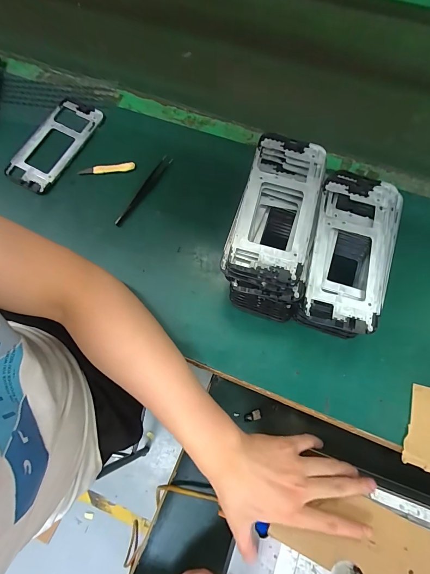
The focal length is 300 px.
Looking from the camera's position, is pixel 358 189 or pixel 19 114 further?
pixel 19 114

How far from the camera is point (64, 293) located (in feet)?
1.01

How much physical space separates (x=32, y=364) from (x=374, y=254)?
370 millimetres

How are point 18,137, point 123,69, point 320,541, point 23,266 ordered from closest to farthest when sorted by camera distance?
point 23,266 < point 320,541 < point 18,137 < point 123,69

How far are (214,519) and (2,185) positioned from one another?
56.6cm

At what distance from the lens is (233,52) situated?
0.52 metres

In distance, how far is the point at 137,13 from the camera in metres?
0.55

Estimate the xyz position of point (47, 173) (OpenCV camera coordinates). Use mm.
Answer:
(-240, -162, 437)

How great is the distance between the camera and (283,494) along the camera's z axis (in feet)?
0.99

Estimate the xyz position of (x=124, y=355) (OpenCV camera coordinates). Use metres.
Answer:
(-0.091, 0.069, 0.307)

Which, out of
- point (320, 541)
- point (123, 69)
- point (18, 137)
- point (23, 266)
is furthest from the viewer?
point (123, 69)

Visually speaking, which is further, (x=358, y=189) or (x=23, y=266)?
(x=358, y=189)

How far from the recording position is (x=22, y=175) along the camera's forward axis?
0.44 m

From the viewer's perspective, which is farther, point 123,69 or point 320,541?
point 123,69

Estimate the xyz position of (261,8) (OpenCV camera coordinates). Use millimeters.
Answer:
(83, -493, 541)

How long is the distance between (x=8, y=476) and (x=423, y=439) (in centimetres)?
38.5

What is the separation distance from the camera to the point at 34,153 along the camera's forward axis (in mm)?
448

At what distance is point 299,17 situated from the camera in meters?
0.53

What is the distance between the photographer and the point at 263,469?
308mm

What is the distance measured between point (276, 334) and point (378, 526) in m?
0.23

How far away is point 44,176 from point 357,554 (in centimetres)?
60.3

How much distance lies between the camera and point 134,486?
101.0cm

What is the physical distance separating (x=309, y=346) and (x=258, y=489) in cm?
15.7
